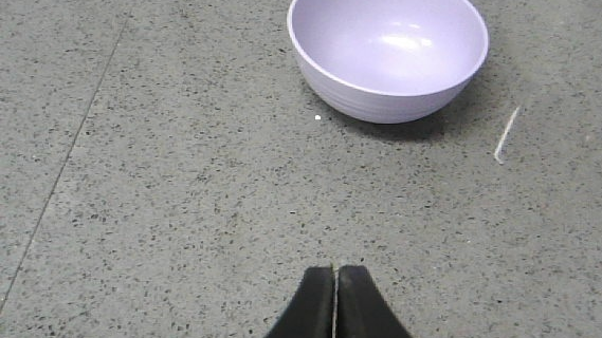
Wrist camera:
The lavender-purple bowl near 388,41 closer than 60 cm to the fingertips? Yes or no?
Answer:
Yes
